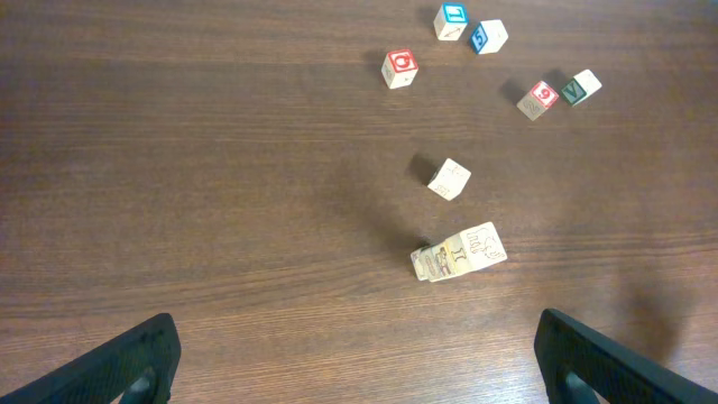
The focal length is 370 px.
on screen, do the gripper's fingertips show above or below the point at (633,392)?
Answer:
Above
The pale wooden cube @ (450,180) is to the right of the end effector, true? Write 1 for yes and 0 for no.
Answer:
1
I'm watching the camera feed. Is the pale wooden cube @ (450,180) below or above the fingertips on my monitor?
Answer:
Above
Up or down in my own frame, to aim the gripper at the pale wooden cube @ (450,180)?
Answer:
Down
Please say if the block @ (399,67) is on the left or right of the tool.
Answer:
Right
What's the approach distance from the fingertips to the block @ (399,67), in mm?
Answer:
378 mm
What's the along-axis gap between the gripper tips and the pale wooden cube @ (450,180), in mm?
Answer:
291 mm
